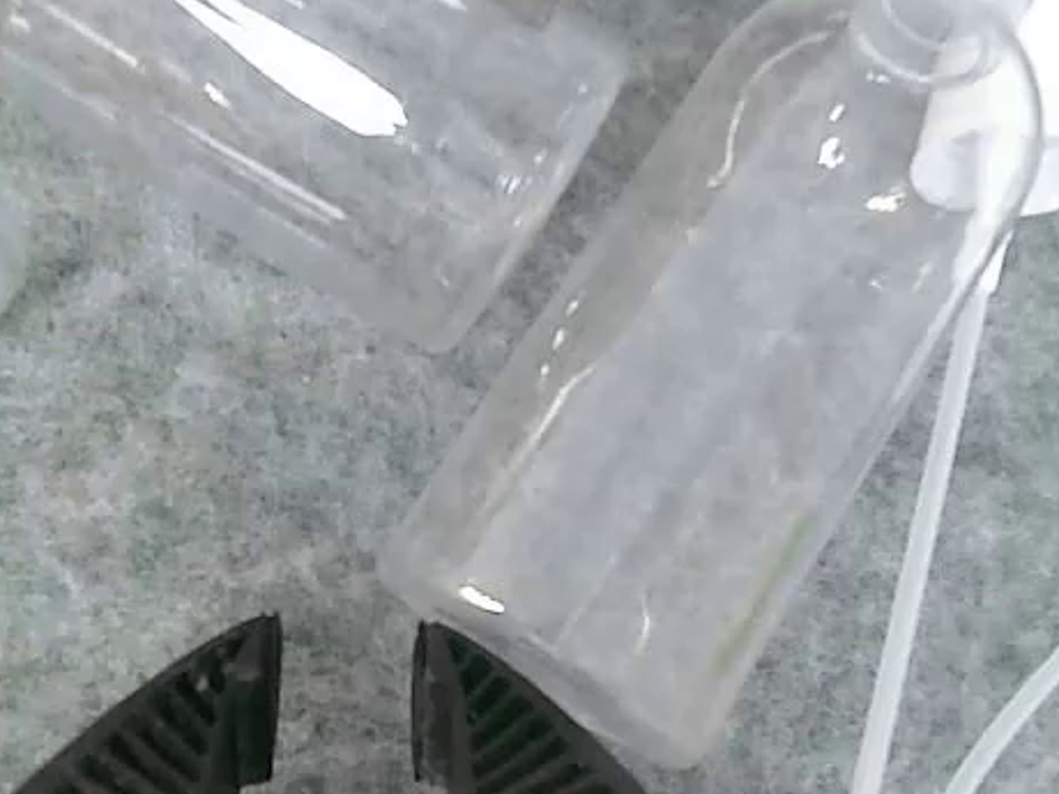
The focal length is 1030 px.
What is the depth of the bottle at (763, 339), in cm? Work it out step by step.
Physical size ≈ 4.9 cm
Edge pixels: (601, 233), (892, 423)
Size in pixels = √((892 − 601)² + (423 − 233)²) = 348 px
Distance = focal length × physical size ÷ size in pixels = 1030 × 4.9 ÷ 348 = 14.5 cm
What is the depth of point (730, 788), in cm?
14.0
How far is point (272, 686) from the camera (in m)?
0.117
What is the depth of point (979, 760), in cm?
14.6
